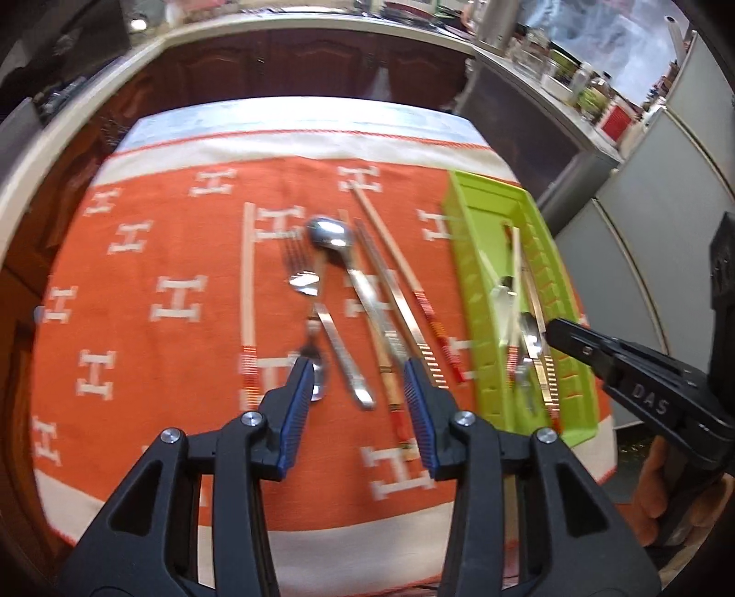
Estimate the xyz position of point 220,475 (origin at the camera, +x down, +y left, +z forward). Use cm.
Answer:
(4.5, 3.4, 5.2)

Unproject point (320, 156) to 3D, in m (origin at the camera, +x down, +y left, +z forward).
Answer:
(-0.167, 0.049, 0.328)

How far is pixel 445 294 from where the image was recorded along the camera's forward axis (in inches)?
10.32

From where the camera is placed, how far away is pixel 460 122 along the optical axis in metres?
0.478

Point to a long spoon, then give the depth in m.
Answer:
(331,234), 0.257 m

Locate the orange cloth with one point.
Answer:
(161, 257)

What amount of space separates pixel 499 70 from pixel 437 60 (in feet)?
0.806

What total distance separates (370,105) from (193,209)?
0.365 meters

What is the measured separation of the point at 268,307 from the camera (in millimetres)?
226

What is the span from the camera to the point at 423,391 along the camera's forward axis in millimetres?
96

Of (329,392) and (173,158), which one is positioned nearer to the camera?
(329,392)

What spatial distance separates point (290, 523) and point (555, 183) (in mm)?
864

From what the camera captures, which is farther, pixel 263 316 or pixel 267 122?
pixel 267 122

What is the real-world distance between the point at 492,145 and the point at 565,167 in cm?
31.4

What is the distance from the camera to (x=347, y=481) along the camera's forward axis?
17.2cm

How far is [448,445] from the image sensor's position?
0.070 m

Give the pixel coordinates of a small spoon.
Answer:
(319, 372)

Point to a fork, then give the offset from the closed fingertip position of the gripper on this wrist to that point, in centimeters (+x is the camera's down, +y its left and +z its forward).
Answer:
(299,271), offset (-5.1, 5.3, 11.6)

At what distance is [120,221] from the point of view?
0.237 meters

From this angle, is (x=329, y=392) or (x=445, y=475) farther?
(x=329, y=392)

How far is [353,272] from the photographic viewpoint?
249 mm
